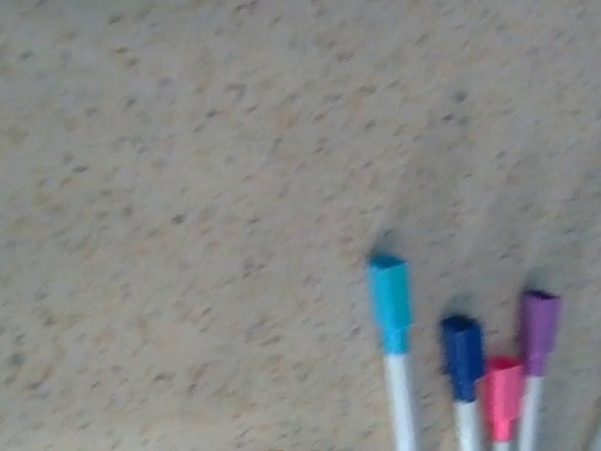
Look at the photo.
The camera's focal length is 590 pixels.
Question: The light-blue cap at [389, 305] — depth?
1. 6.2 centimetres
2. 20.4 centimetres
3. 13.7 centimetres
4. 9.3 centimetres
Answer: 2.

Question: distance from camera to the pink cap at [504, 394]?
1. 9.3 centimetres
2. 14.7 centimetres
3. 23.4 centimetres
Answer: 3.

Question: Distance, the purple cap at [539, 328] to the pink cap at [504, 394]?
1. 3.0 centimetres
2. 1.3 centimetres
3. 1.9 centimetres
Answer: 1.

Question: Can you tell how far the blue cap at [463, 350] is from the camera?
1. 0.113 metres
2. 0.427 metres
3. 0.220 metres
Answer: 3.

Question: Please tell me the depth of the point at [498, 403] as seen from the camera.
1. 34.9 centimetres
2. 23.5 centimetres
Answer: 2.

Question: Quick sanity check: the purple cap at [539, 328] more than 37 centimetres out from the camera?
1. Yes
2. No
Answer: 2.

